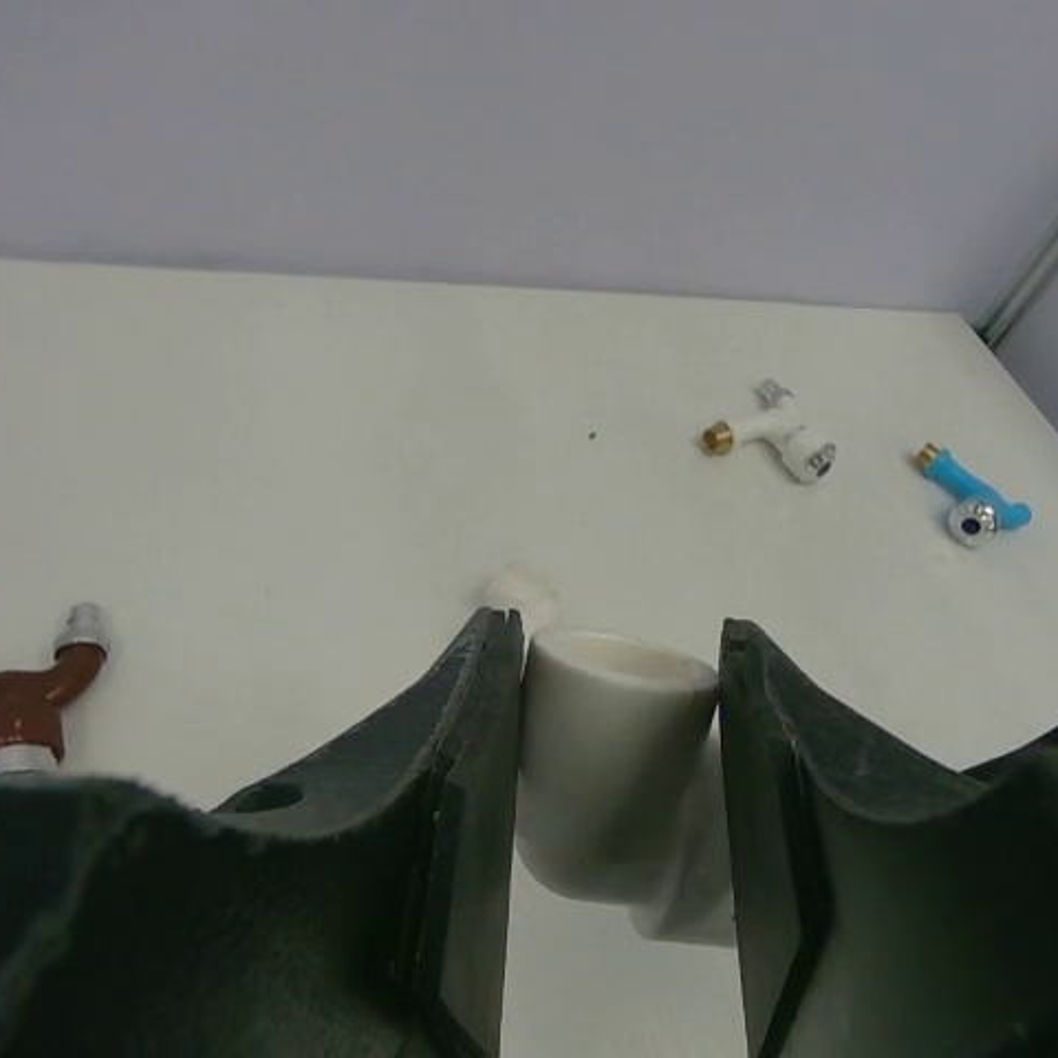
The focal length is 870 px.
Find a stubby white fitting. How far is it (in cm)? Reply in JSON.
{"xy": [620, 710], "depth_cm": 13.0}
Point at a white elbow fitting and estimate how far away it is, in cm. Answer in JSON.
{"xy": [805, 452], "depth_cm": 66.5}
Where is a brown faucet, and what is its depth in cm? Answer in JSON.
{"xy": [3, 710], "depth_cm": 36.3}
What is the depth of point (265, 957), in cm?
5.1
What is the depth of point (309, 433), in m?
0.555
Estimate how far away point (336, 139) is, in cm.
58.7
